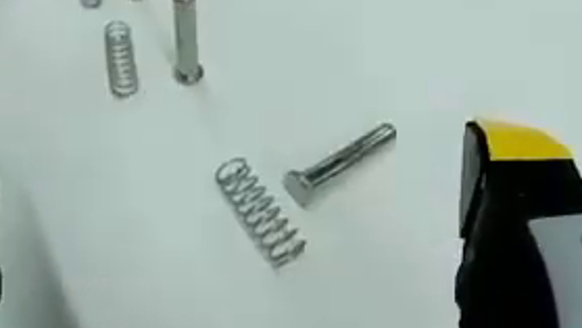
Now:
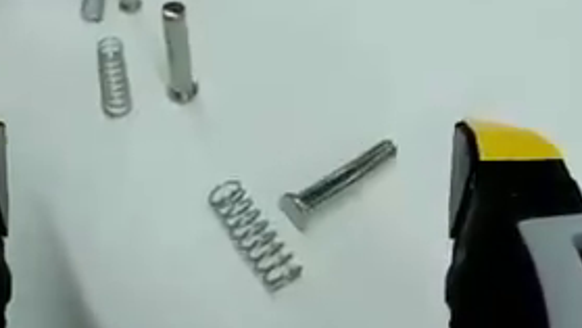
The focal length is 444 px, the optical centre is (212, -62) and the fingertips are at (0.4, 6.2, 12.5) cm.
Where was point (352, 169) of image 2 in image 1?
[354, 150]
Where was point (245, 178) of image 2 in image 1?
[250, 156]
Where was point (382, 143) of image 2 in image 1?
[382, 126]
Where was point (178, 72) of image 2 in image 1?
[185, 55]
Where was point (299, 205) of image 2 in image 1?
[303, 183]
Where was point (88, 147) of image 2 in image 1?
[95, 126]
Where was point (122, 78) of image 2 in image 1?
[129, 60]
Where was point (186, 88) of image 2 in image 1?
[193, 71]
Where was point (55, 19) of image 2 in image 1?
[59, 5]
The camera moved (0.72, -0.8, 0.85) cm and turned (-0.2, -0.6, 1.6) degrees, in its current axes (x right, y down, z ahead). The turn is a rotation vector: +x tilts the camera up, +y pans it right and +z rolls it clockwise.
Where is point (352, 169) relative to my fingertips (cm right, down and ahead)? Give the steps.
Same point in image 1: (354, 150)
Lens distortion: too large to triangulate
Estimated depth: about 17.3 cm
Right of the camera: about 6.3 cm
Down from the camera: about 10.4 cm
Offset = (right, down, depth) - fingertips = (6.3, 10.4, 17.3) - (0.4, 6.2, 12.5) = (5.9, 4.2, 4.8) cm
Between the fingers? no
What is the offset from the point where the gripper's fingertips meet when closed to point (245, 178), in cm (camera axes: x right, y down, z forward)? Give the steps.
Same point in image 1: (250, 156)
Lens distortion: too large to triangulate
Estimated depth: about 18.1 cm
Right of the camera: about 1.5 cm
Down from the camera: about 10.9 cm
Offset = (right, down, depth) - fingertips = (1.5, 10.9, 18.1) - (0.4, 6.2, 12.5) = (1.1, 4.7, 5.6) cm
Between the fingers? no
